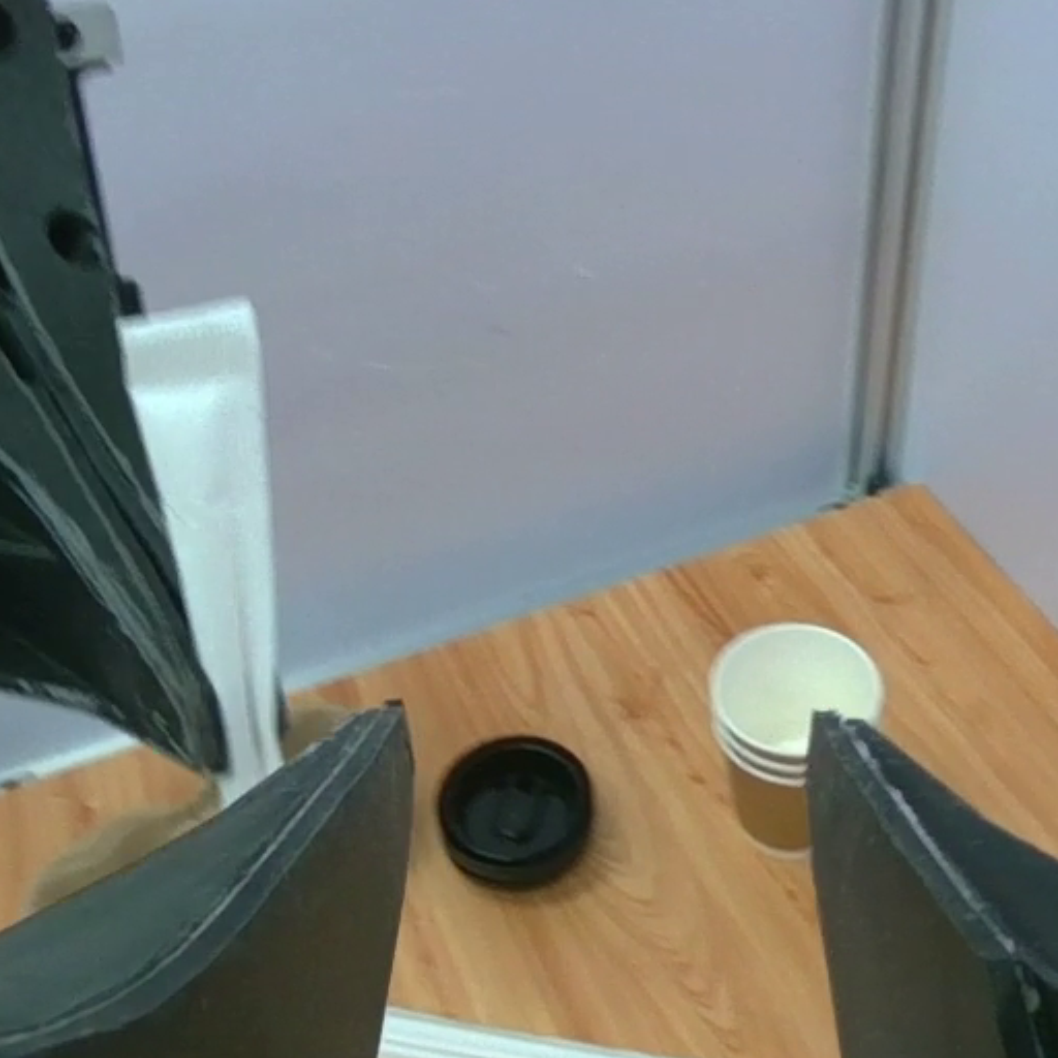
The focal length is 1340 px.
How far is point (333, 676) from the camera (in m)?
0.938
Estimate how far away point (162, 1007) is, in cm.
7.0
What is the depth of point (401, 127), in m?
0.724
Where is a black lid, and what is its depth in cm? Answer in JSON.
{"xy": [517, 792], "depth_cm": 78.2}
